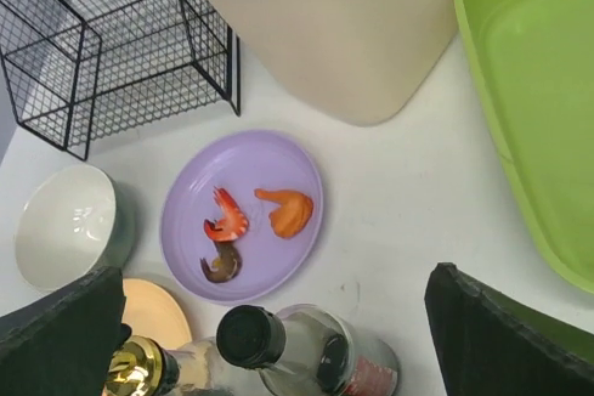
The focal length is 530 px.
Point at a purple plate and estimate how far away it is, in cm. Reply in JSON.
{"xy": [254, 159], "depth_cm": 59.4}
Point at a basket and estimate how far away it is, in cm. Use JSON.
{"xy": [116, 40], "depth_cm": 78.3}
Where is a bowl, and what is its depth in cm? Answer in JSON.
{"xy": [75, 228], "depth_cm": 68.3}
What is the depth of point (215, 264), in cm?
56.7
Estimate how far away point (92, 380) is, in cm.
12.5
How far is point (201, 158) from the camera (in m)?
0.61
